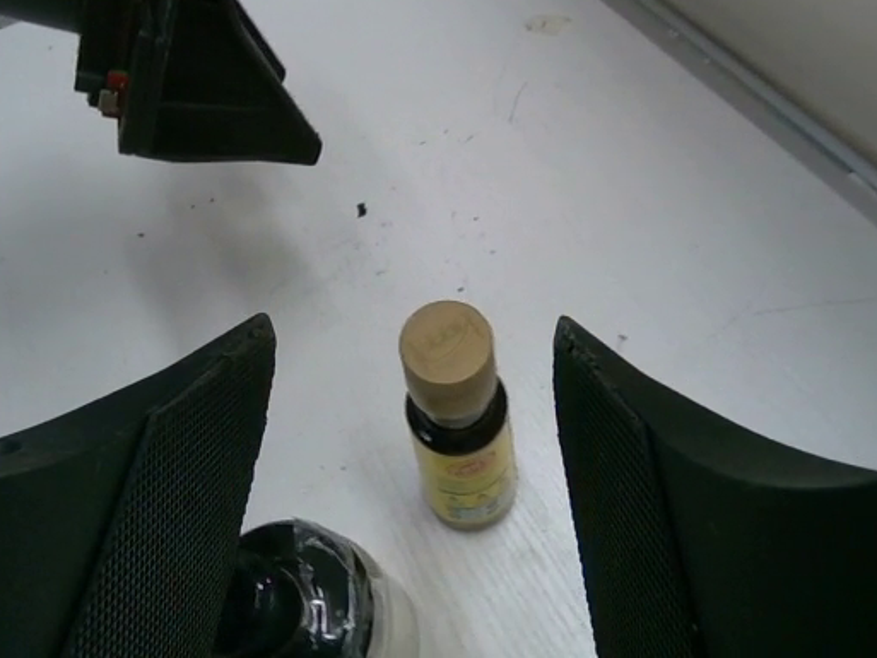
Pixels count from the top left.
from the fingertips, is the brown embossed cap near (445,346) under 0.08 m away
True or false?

True.

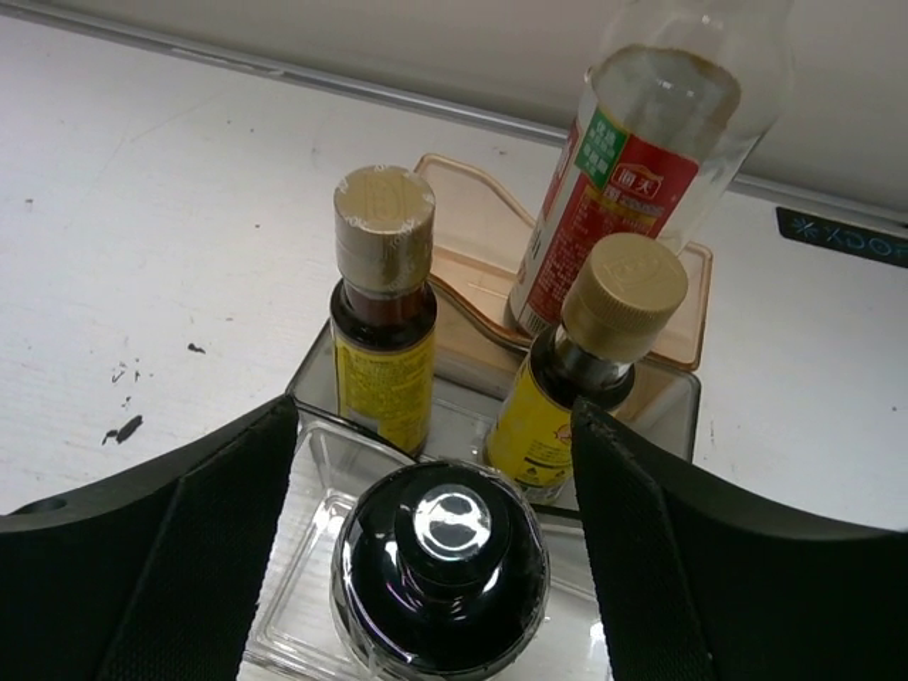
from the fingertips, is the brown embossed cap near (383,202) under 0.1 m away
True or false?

True.

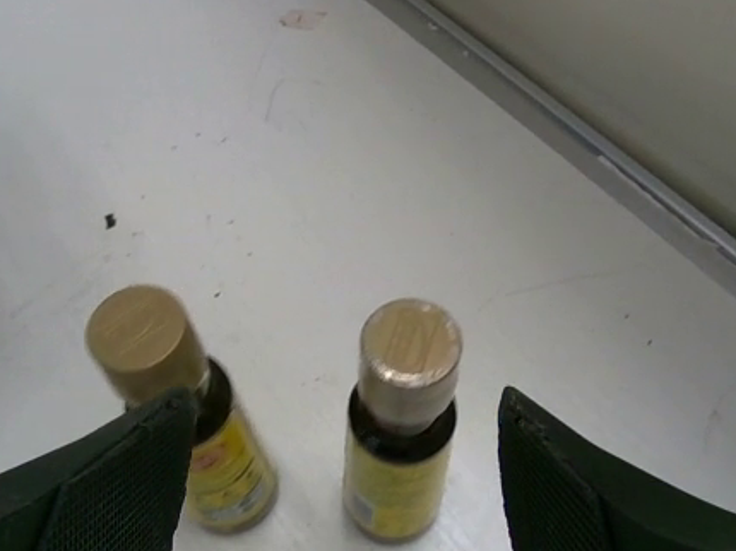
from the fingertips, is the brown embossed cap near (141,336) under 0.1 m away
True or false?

True.

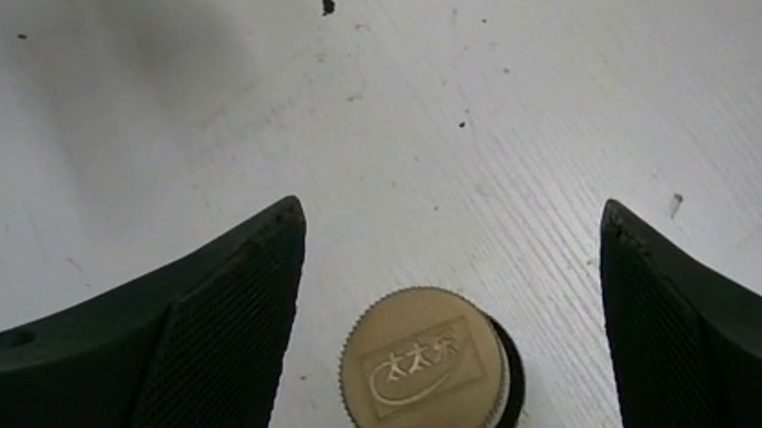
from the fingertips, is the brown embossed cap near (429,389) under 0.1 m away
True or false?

True.

